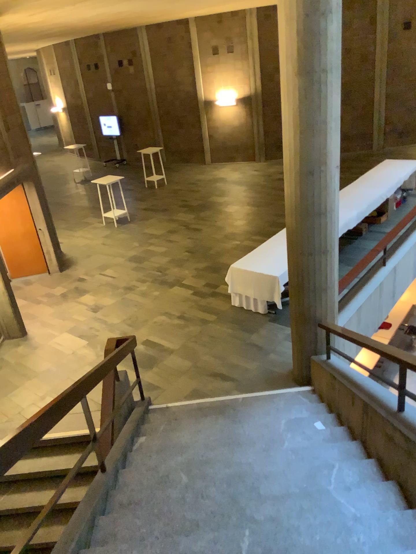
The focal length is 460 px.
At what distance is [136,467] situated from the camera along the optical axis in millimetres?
3635

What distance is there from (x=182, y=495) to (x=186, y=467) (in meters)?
0.41

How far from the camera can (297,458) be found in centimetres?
344

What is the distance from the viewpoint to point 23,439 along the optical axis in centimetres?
209

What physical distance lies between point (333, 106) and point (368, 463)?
297 centimetres

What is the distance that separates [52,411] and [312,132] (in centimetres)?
319

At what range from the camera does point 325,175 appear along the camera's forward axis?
436 cm

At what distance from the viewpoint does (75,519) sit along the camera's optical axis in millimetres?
2652

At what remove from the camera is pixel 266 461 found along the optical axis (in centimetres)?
344

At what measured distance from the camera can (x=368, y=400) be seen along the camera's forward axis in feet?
10.9

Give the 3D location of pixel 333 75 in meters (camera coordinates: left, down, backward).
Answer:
(-1.11, -1.71, -4.00)

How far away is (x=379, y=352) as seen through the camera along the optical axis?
3162 millimetres

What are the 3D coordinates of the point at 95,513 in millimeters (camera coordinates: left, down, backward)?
(737, 1599, -3020)

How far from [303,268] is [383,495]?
2410 millimetres

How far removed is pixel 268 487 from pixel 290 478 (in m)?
0.19

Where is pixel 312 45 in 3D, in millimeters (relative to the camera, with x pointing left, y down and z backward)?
(-892, -1918, -3887)

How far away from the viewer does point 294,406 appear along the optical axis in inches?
185

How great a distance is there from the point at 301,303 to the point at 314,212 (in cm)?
102
